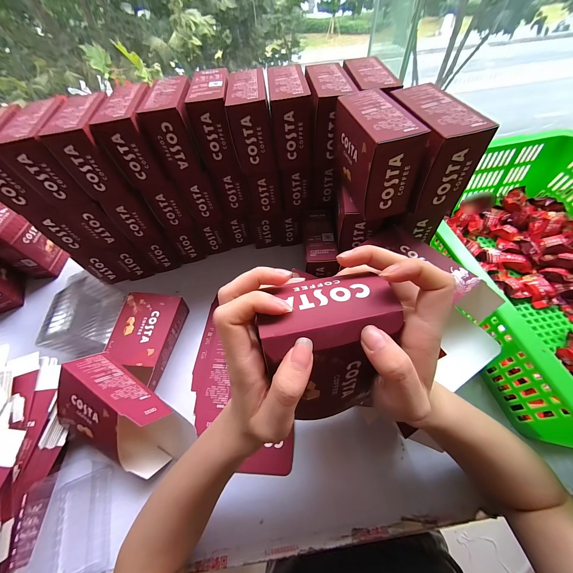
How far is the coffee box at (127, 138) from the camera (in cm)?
34.9
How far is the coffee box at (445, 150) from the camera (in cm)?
28.3
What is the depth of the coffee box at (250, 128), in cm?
35.5
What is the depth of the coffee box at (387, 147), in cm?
28.3
